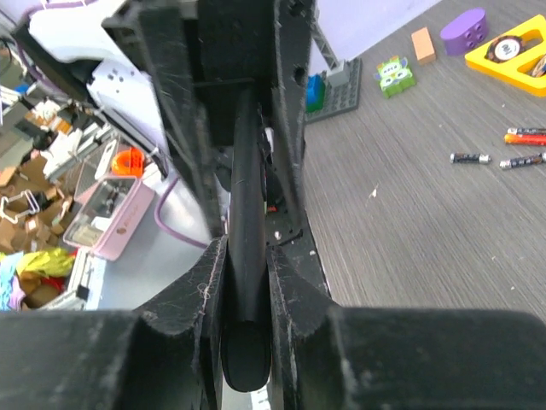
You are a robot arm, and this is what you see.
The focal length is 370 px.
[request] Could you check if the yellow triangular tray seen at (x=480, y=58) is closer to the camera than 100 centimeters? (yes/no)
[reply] Yes.
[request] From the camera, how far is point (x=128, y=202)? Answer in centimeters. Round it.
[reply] 78
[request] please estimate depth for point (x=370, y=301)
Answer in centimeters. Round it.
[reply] 42
